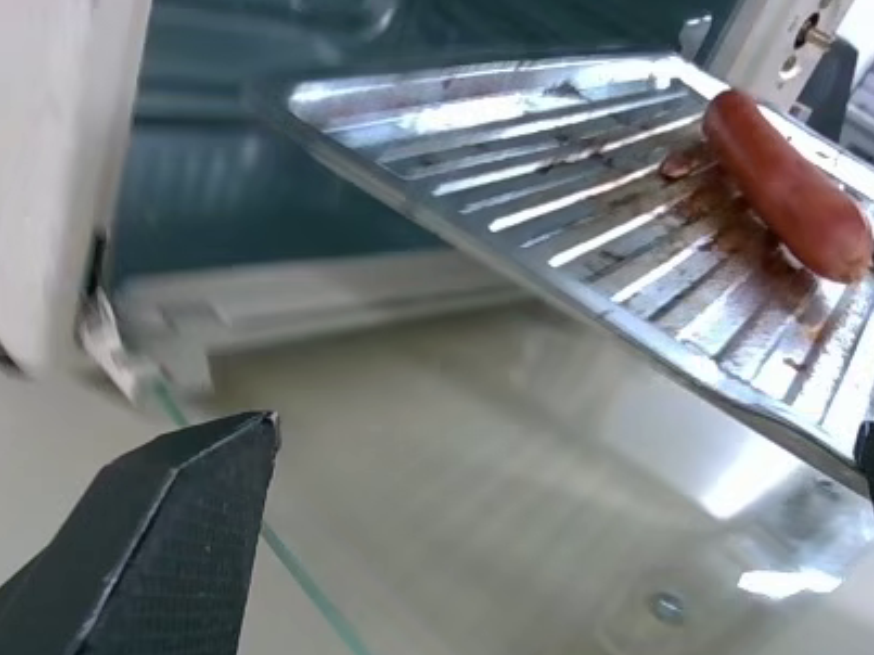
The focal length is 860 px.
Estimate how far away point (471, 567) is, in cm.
23.4
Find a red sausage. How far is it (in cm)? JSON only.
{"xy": [792, 194], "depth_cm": 25.5}
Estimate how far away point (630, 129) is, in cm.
29.6
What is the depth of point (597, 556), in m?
0.262
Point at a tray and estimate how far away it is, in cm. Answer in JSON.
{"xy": [525, 161], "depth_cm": 24.5}
